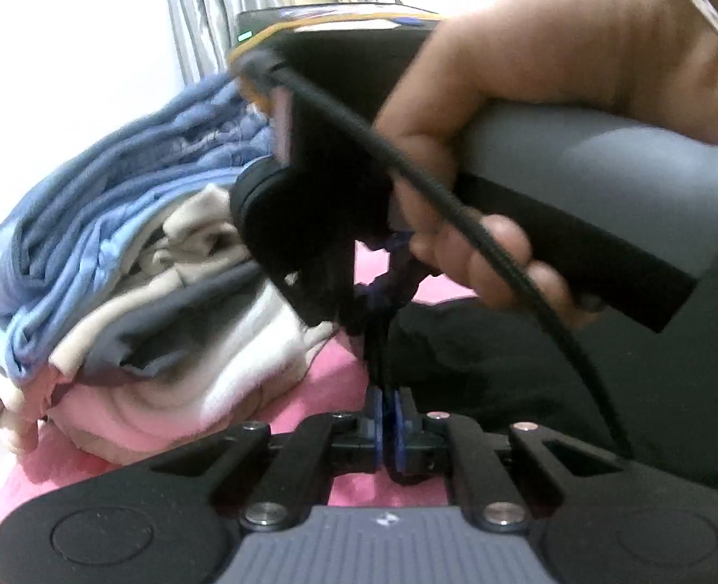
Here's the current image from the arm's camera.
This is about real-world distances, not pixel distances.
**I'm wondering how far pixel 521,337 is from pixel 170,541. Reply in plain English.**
About 0.224 metres, straight-line.

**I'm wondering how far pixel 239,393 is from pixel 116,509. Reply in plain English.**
About 0.160 metres, straight-line.

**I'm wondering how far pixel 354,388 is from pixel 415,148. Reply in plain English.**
About 0.175 metres, straight-line.

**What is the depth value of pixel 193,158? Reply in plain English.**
Pixel 193,158 sits about 0.228 metres away.

